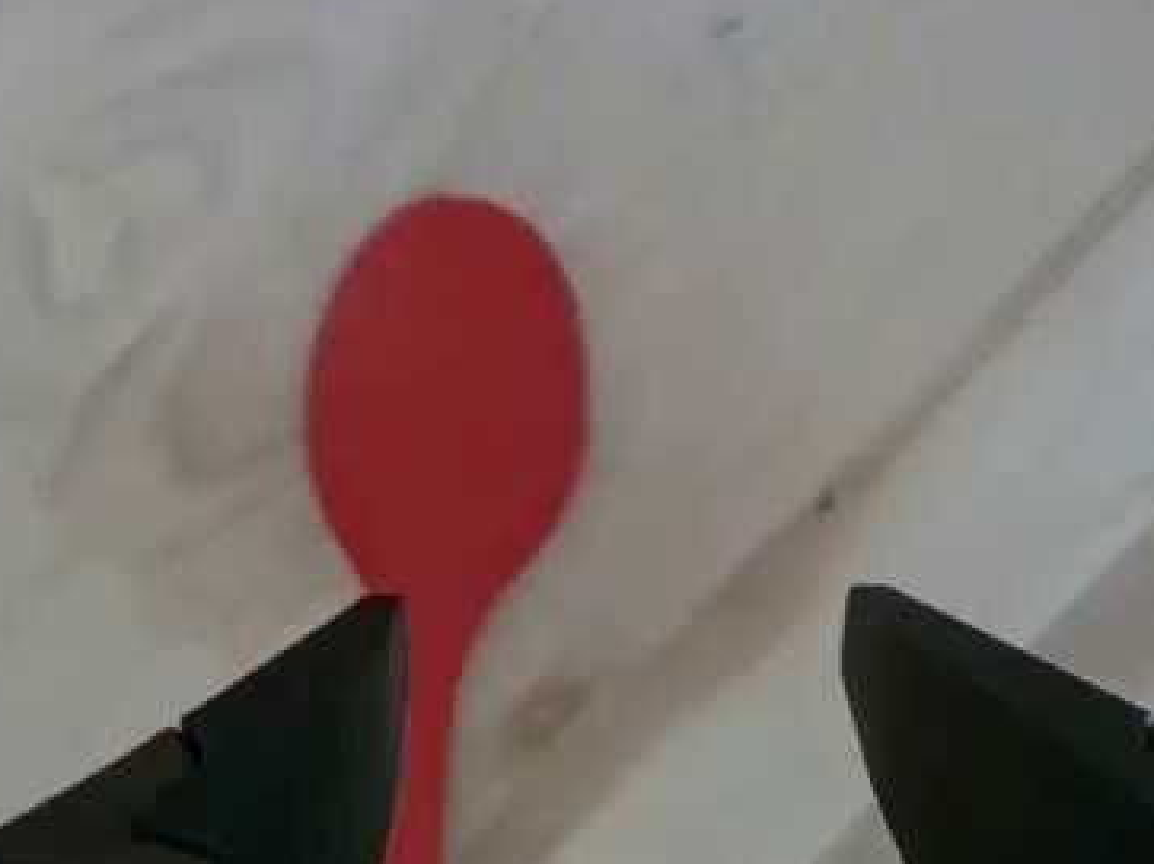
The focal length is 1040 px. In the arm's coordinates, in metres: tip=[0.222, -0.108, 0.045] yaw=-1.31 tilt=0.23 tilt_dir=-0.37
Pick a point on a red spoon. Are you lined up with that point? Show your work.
Red spoon: at (444, 435)
Where the gripper would land: (544, 515)
Error right in the picture ≈ -0.015 m
Error up in the picture ≈ 0.012 m
Picture right, in the arm's axes = (cos(yaw), sin(yaw)) = (cos(-1.31), sin(-1.31)) = (0.258, -0.966)
Picture up, in the arm's axes = (-sin(yaw), cos(yaw)) = (0.966, 0.258)
Move = error right × picture right + error up × picture up = -0.015 × (0.258, -0.966) + 0.012 × (0.966, 0.258) = (0.008, 0.018) m
Goal = tip + move = (0.222, -0.108) + (0.008, 0.018) = (0.230, -0.090) m
Length of the move = √(0.008² + 0.018²) = 0.01970 m
Lined up (within 0.02 m)? 0.01970 < 0.02, so yes
